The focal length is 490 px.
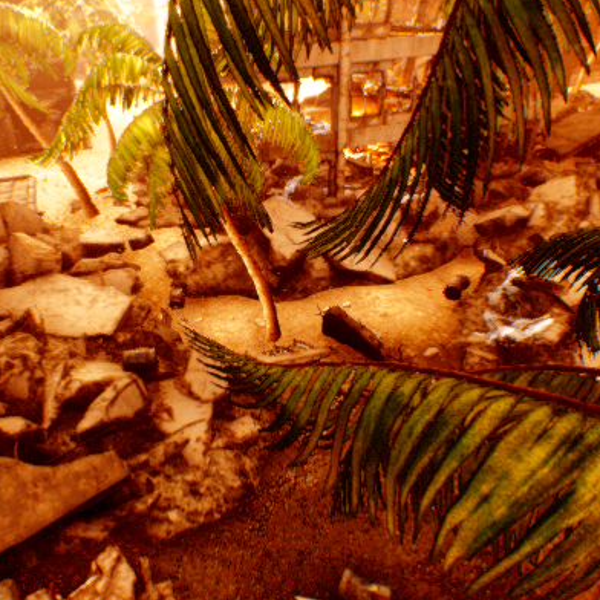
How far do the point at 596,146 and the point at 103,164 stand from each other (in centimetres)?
2875

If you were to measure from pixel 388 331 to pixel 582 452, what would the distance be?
510 inches

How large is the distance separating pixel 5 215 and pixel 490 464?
65.6 feet

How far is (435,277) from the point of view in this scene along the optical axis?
56.9 ft

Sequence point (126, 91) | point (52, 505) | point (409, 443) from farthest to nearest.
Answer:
1. point (126, 91)
2. point (52, 505)
3. point (409, 443)

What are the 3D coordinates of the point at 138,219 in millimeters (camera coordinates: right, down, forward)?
(-7051, -3509, 20530)

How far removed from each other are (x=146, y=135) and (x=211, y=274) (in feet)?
24.7

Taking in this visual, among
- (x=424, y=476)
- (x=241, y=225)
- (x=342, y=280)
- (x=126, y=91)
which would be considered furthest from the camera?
(x=241, y=225)

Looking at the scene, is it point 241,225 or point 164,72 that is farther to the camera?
point 241,225

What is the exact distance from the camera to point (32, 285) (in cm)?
1470

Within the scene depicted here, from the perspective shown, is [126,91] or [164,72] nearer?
[164,72]

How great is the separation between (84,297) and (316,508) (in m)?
9.53

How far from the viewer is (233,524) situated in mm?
9747

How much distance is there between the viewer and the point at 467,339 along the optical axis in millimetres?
14111

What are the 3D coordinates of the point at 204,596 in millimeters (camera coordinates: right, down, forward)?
(-1683, 5070, 8485)

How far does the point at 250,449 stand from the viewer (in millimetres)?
11327

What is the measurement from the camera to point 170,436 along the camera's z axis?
1091cm

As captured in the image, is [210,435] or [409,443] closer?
[409,443]

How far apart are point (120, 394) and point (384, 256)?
1066 centimetres

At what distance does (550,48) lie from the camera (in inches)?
80.2

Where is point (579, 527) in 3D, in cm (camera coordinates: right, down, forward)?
(73, 60, 139)

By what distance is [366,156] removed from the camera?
2517 cm

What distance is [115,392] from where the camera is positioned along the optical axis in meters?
10.4
